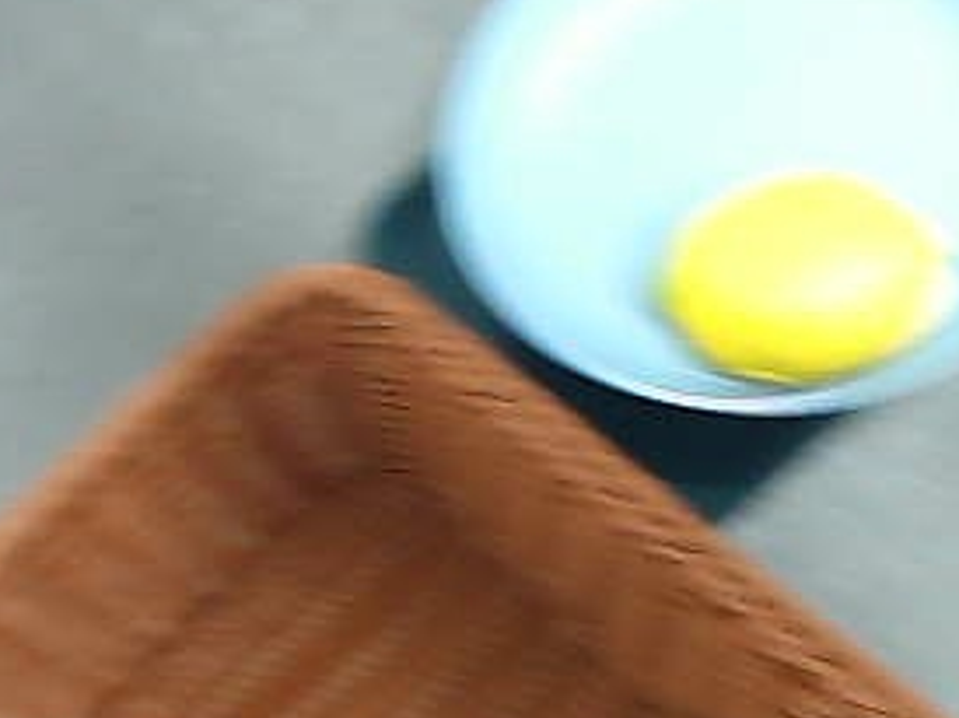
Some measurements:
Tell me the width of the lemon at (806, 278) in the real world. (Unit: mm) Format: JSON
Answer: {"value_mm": 73}
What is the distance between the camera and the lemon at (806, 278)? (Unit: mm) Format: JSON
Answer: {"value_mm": 425}
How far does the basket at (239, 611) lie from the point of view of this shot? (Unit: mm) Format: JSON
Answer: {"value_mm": 473}
